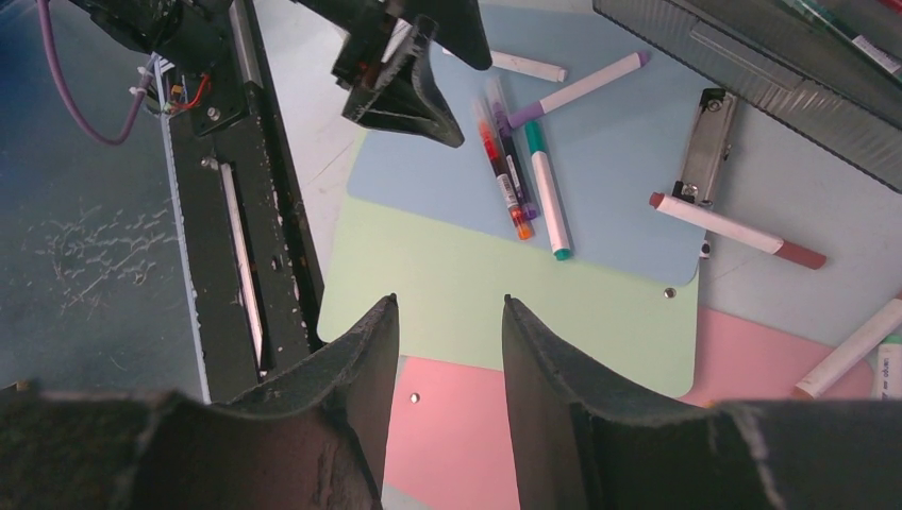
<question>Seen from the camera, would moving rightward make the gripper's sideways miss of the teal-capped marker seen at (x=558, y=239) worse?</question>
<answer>no</answer>
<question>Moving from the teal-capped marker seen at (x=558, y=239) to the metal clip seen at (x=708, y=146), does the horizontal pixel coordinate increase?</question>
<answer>yes</answer>
